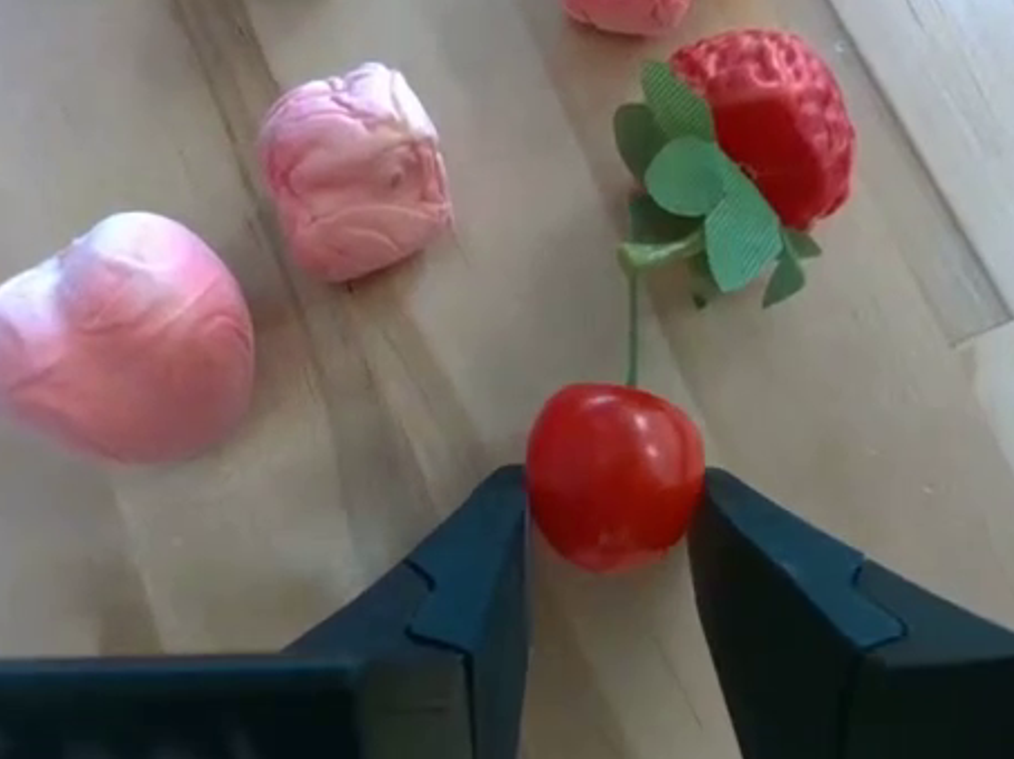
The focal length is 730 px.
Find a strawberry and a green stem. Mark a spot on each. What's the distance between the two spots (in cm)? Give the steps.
Strawberry: at (755, 126), depth ≈ 9.7 cm
Green stem: at (634, 330), depth ≈ 11.8 cm
Offset across the image ≈ 3.0 cm
Depth offset = 11.8 − 9.7 = 2.1 cm
Straight-line distance = √(offset across the image² + depth offset²) = √(3.0² + 2.1²) = 3.7 cm
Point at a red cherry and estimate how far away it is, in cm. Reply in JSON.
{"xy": [614, 471], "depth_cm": 9.5}
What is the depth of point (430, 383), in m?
0.12
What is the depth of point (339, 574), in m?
0.11
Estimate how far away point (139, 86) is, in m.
0.12
